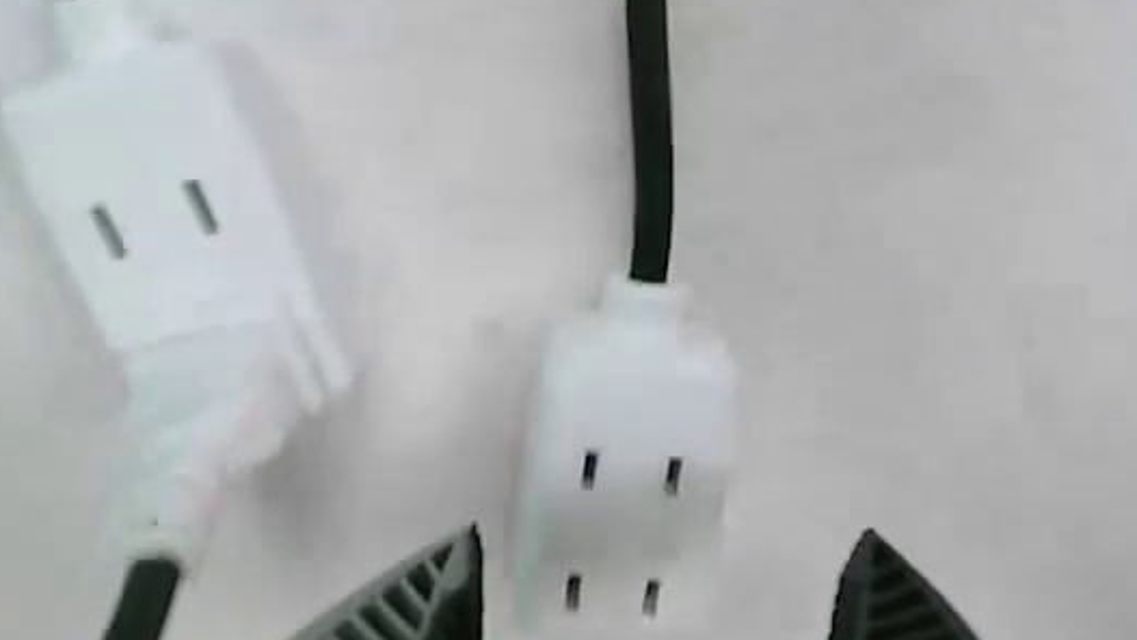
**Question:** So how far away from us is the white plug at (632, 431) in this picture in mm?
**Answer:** 145 millimeters

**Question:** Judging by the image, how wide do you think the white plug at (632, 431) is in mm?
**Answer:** 31 millimeters

